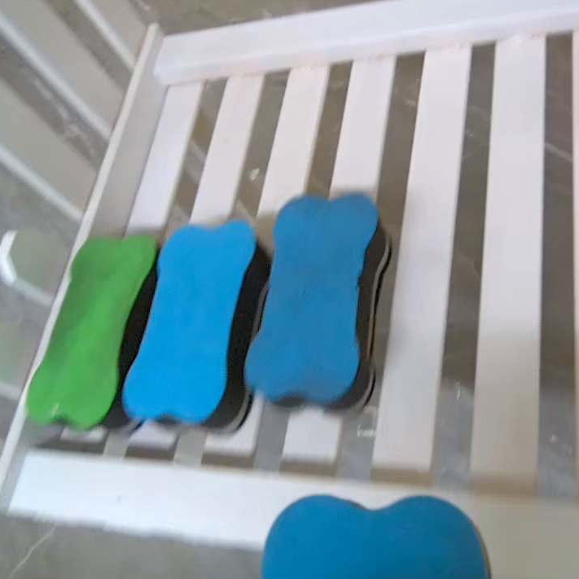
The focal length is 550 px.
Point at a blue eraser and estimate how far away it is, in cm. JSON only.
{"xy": [184, 385], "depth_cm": 17.9}
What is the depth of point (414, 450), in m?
0.171
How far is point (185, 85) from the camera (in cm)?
26.4
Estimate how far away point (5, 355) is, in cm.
20.2
